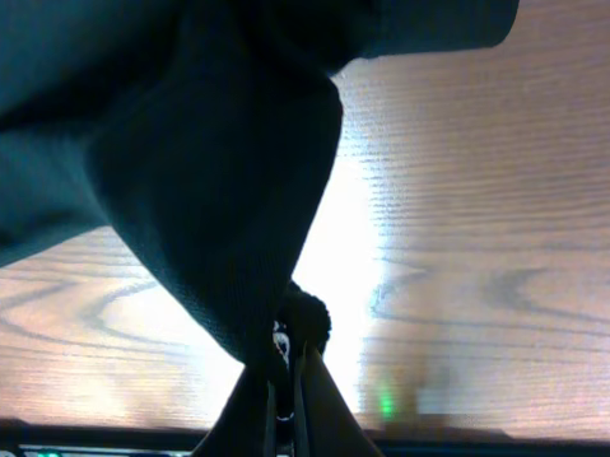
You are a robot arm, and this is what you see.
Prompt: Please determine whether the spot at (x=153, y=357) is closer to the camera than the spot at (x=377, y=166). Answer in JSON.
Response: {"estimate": false}

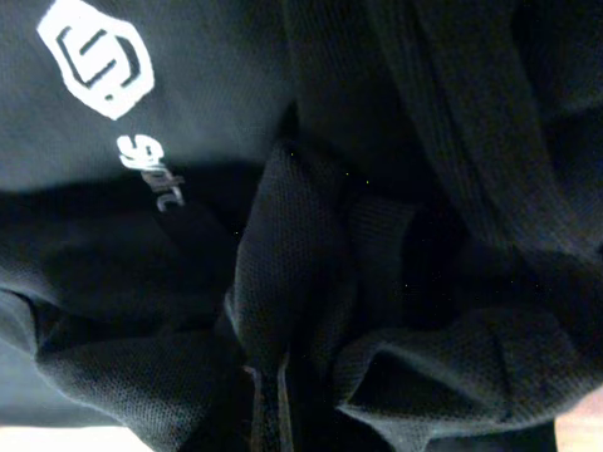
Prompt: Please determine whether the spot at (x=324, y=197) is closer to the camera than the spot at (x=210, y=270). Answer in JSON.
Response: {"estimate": true}

